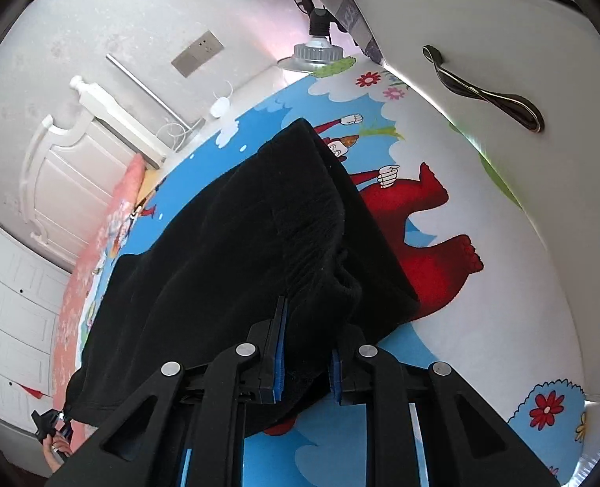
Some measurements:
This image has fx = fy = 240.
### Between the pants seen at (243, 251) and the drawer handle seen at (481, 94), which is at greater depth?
the pants

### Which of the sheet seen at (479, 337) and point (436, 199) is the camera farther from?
point (436, 199)

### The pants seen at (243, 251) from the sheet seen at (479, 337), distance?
166 millimeters

